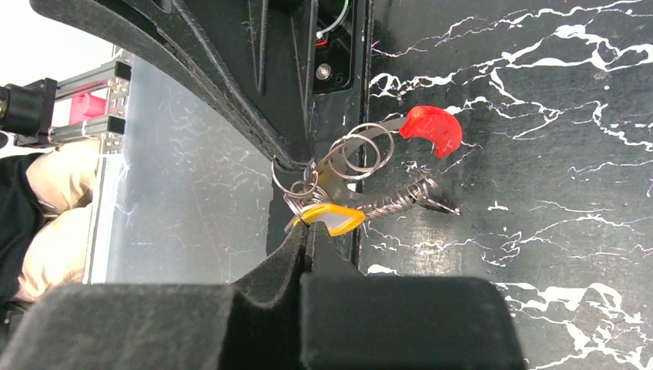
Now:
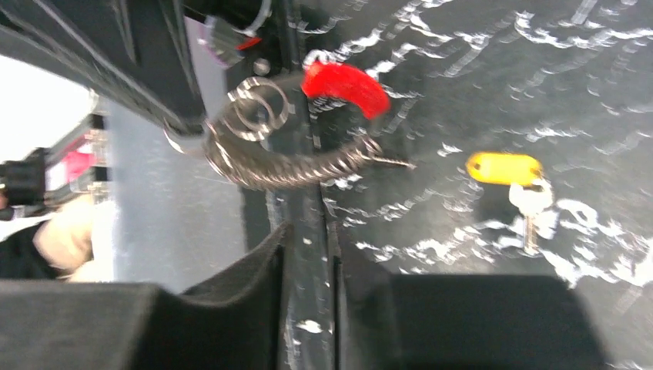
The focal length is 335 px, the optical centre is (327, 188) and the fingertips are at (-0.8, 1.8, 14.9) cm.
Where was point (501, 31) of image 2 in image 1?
[573, 111]
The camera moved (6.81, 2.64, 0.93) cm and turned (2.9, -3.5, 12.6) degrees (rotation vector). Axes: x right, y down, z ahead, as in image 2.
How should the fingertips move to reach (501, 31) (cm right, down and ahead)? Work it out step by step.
In image 1: (573, 111)
Lens distortion: small
Without the rotation = (573, 111) rotated by (-2.9, 3.5, -12.6) degrees = (580, 70)
Disparity in x = 580 - 501 = 79 px
Pixels from centre = 580 - 327 = 253 px
Depth = (focal length * move right - pixels from centre * move ahead) / disparity = (335 * 6.81 - 253 * 0.93) / 79 = (2281.35 - 235.29) / 79 = 2046.06 / 79 = 25.9 cm
Right of the camera: about 13.7 cm
Down from the camera: about -12.3 cm
From the fingertips = (right, down, depth) - fingertips = (13.7, -12.3, 25.9) - (-0.8, 1.8, 14.9) = (14.5, -14.1, 11.0) cm
Would closing now pinch that exact spot? no
